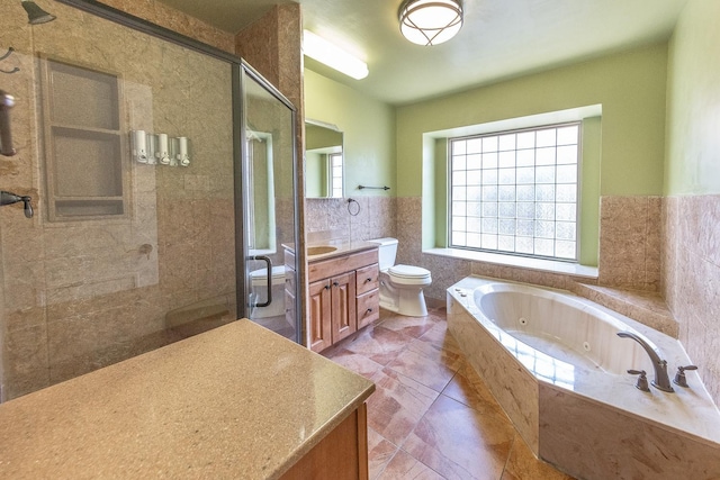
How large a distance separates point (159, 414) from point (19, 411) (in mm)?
307

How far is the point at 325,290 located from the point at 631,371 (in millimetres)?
1784

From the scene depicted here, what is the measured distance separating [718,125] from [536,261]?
198 cm

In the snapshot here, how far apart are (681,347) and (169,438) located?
2.49m

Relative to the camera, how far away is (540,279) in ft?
9.32

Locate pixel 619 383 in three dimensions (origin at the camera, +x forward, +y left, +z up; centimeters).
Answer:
(140, -121, -67)

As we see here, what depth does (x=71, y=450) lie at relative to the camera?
552mm

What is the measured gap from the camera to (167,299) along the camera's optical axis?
1679mm

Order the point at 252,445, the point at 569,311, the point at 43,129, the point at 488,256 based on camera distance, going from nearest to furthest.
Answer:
the point at 252,445, the point at 43,129, the point at 569,311, the point at 488,256

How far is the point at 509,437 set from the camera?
157 cm

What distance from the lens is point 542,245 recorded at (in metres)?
3.25

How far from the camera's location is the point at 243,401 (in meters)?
0.69

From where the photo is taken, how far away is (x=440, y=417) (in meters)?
1.72

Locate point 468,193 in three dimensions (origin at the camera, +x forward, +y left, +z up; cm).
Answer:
(374, -135, 57)

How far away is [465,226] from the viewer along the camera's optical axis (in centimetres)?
380

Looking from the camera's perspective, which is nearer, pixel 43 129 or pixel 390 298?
pixel 43 129

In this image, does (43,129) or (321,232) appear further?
(321,232)

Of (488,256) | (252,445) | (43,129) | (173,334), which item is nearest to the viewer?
(252,445)

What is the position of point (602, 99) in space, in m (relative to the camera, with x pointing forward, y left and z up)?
(2.50, -2.02, 1.17)

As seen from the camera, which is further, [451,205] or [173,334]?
[451,205]

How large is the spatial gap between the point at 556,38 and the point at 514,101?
2.38 feet

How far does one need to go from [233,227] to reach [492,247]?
3040mm

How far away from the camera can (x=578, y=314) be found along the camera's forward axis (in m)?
2.33
